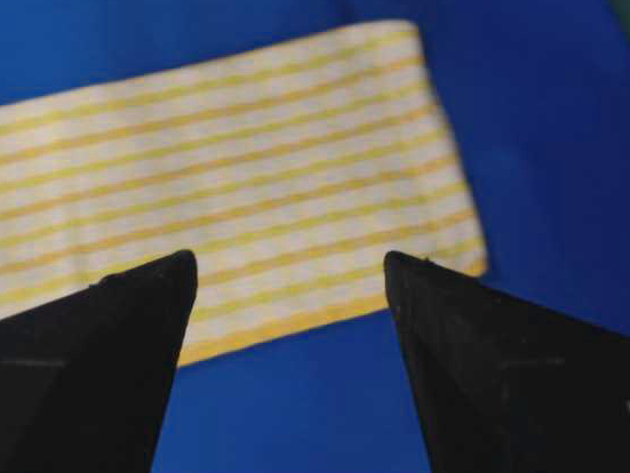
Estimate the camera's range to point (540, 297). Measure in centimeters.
It's 31.9 cm away.
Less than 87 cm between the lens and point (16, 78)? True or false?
True
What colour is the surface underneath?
Blue
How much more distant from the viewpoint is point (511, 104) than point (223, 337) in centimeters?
by 5.0 cm
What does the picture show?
Two dark gripper fingers are held over a white cloth with yellow and orange stripes, lying flat on a blue surface.
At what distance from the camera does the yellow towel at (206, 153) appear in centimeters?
Somewhere near 33.9 cm.
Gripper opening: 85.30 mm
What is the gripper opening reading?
85.30 mm
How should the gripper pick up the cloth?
Pinch it gently by an edge or corner.
